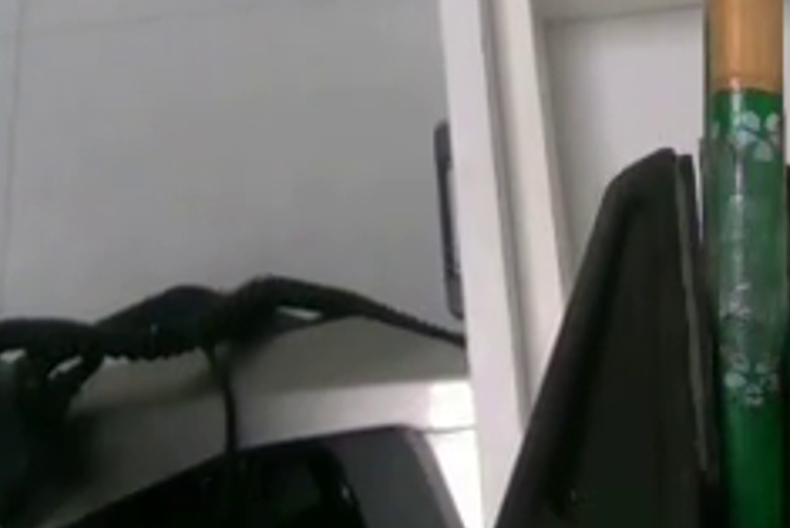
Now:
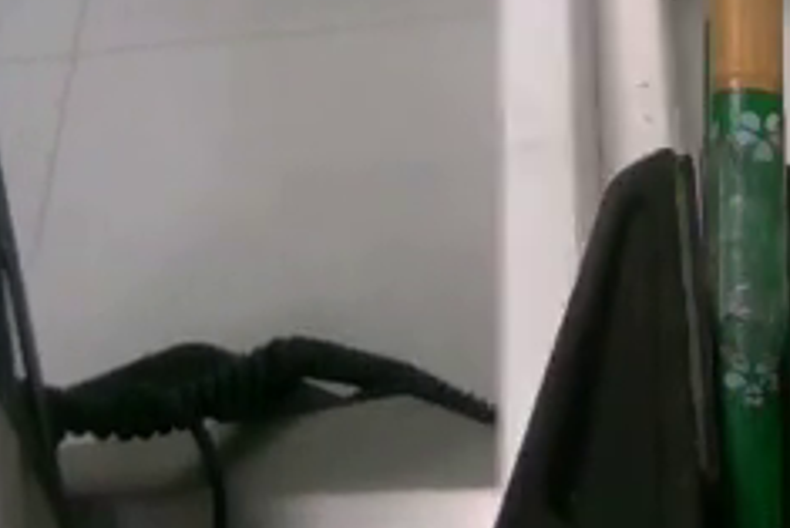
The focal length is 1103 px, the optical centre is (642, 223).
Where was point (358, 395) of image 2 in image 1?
[320, 318]
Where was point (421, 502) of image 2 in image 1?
[382, 393]
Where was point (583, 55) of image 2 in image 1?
[494, 113]
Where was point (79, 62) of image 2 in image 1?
[25, 41]
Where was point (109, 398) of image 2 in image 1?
[129, 330]
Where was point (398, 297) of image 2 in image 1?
[333, 235]
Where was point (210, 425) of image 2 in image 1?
[217, 349]
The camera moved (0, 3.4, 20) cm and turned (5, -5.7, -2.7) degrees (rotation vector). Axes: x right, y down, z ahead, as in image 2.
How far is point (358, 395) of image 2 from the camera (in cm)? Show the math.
Same point in image 1: (320, 318)
Lens distortion: small
Corrected for the turn = (320, 318) rotated by (-5, 5.7, 2.7) degrees = (427, 400)
Disparity in x = 427 − 358 = 69 px
Pixels from centre = 427 − 642 = -215 px
Depth = (focal length × move right − pixels from centre × move ahead) ÷ disparity = (1103 × 0 − (-215) × 20) ÷ 69 = (0 − (-4300)) ÷ 69 = 4300 ÷ 69 = 62.3 cm
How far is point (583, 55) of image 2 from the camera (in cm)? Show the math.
Same point in image 1: (494, 113)
Lens distortion: small
Corrected for the turn = (494, 113) rotated by (-5, 5.7, 2.7) degrees = (608, 206)
Disparity in y = 206 − 55 = 151 px
Pixels from centre = 206 − 223 = -17 px
Depth = (focal length × move down − pixels from centre × move ahead) ÷ disparity = (1103 × 3.4 − (-17) × 20) ÷ 151 = (3750.2 − (-340)) ÷ 151 = 4090.2 ÷ 151 = 27.1 cm
